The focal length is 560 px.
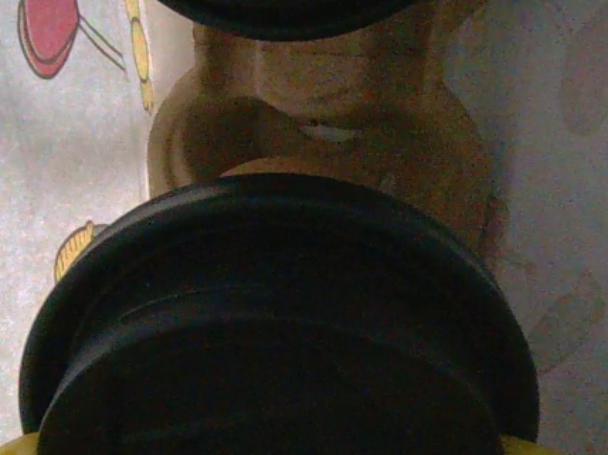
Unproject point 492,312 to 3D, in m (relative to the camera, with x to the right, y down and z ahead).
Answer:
(0.028, 0.013, 0.083)

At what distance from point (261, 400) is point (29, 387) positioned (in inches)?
1.64

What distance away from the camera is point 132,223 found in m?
0.078

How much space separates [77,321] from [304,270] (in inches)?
1.43

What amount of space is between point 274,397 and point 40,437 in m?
0.033

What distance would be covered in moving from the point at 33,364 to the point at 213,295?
0.037 metres

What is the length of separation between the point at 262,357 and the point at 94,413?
2.4 centimetres

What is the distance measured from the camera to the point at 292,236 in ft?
0.258

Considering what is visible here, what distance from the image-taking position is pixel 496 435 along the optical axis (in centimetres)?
7.2

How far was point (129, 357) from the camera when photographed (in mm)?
67

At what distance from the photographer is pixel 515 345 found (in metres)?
0.085

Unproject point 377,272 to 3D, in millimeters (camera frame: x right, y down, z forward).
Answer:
(10, 6, 78)

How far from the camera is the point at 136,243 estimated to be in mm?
77

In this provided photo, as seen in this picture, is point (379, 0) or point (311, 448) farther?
point (379, 0)

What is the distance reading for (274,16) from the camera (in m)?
0.097

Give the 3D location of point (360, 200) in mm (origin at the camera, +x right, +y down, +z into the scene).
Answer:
(8, -4, 80)

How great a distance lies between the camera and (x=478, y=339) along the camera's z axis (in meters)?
0.085

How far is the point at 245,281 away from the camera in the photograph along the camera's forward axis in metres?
0.072

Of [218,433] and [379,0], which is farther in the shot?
[379,0]

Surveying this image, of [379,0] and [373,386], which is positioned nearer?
[373,386]
